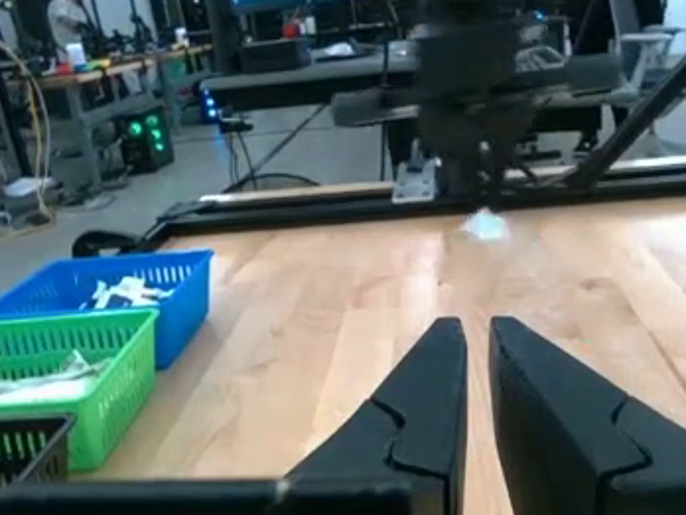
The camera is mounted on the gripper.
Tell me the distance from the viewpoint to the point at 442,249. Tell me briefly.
The depth of the point at 442,249 is 65 cm.
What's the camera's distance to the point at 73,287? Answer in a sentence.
The distance between the lens and the point at 73,287 is 59 cm.
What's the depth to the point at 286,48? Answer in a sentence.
The distance between the lens and the point at 286,48 is 119 cm.
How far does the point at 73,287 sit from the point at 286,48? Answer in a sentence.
The segment joining the point at 286,48 and the point at 73,287 has a length of 74 cm.
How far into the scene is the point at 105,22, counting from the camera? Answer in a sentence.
The camera is separated from the point at 105,22 by 449 cm.
